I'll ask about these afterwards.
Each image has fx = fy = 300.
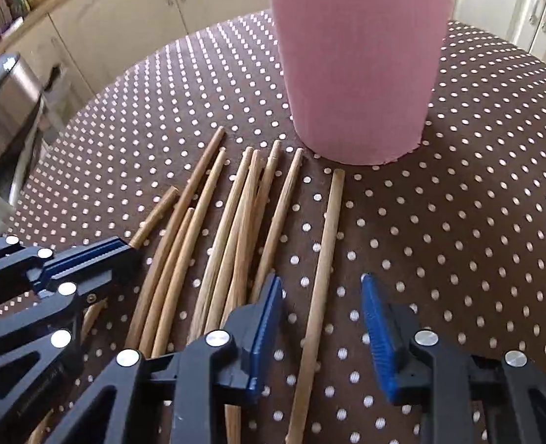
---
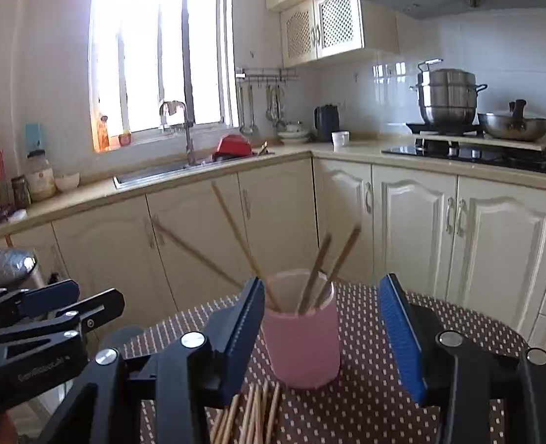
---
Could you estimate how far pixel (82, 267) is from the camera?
1.065 m

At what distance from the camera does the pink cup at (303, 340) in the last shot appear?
0.272 m

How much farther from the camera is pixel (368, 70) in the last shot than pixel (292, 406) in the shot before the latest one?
1.639 m

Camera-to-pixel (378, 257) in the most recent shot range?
1.379 m

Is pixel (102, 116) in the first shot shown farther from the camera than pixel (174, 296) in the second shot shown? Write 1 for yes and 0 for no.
0

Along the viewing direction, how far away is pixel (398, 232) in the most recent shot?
1.224 m

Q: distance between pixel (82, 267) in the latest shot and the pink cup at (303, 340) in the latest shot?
1.141 m

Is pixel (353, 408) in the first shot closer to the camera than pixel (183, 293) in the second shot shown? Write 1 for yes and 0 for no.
1

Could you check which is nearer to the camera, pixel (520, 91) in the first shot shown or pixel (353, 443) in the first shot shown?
pixel (353, 443) in the first shot shown

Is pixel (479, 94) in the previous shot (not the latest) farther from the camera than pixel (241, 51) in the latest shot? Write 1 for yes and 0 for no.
0

